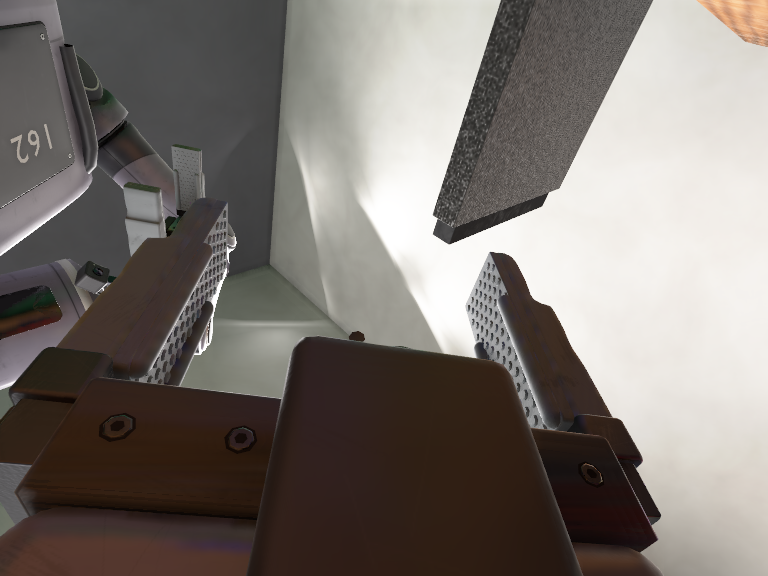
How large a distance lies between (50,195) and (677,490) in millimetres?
2328

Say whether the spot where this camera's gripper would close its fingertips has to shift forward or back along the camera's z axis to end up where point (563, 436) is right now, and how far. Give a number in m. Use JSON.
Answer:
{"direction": "back", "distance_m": 0.077}

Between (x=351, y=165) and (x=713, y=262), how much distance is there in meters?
1.858

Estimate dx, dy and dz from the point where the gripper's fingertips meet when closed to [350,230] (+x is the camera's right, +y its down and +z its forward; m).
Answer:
(-0.211, -0.367, 2.582)

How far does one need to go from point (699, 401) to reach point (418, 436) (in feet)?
6.729

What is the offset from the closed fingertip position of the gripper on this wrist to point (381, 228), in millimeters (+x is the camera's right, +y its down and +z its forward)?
(-5, -352, 2379)

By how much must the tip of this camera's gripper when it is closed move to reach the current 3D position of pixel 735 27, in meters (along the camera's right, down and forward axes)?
(0.588, -0.418, 0.527)

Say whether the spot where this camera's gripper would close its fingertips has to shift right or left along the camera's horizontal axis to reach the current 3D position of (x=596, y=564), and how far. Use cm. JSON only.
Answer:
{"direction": "right", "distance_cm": 4.1}

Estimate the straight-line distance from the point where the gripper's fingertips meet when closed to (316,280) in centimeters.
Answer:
307.6

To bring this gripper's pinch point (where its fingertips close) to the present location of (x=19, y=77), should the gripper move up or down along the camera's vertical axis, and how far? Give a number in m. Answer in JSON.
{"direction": "up", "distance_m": 0.193}

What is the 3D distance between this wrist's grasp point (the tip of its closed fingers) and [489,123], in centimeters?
83.6

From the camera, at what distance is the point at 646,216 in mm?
1559

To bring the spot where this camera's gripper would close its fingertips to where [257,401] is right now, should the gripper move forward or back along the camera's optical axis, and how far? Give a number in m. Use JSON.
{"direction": "back", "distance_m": 0.087}

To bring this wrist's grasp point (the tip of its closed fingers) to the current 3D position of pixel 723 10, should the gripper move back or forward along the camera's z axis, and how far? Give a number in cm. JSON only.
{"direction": "forward", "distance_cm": 37.7}

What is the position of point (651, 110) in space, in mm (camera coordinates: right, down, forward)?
(932, -619, 1450)

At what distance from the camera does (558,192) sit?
5.748 ft

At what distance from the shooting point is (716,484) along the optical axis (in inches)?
66.18

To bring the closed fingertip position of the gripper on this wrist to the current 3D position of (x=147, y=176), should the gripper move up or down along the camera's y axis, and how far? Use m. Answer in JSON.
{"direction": "up", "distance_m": 0.165}

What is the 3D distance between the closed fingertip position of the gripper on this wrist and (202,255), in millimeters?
58

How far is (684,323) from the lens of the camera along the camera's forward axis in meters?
1.582
